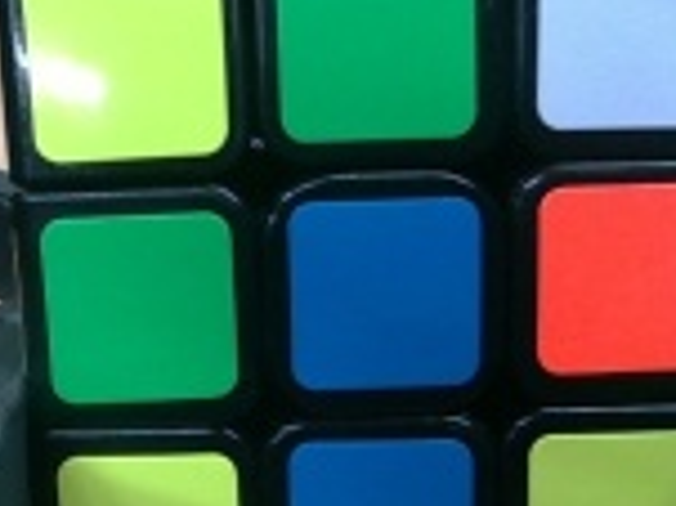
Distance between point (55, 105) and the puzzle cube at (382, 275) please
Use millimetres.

29

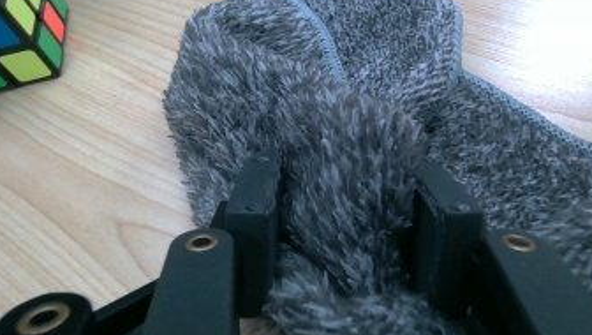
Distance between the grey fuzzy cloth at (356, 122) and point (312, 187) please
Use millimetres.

17

